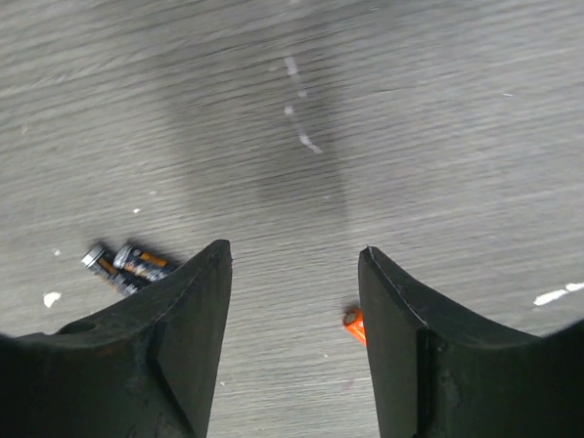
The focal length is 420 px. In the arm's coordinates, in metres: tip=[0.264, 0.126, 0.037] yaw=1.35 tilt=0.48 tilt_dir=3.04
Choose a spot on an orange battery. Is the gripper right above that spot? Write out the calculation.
Orange battery: at (353, 328)
Going straight down, the gripper lands at: (299, 222)
Offset right in the picture ~ 0.025 m
Offset up in the picture ~ -0.050 m
Picture right, in the arm's axes = (cos(yaw), sin(yaw)) = (cos(1.35), sin(1.35)) = (0.219, 0.976)
Picture up, in the arm's axes = (-sin(yaw), cos(yaw)) = (-0.976, 0.219)
Move = offset right * picture right + offset up * picture up = 0.025 * (0.219, 0.976) + (-0.050) * (-0.976, 0.219) = (0.054, 0.013) m
Goal = tip + move = (0.264, 0.126) + (0.054, 0.013) = (0.318, 0.139) m
Length of the move = sqrt(0.054**2 + 0.013**2) = 0.056 m
Lined up (within 0.02 m)? 0.056 >= 0.02, so no
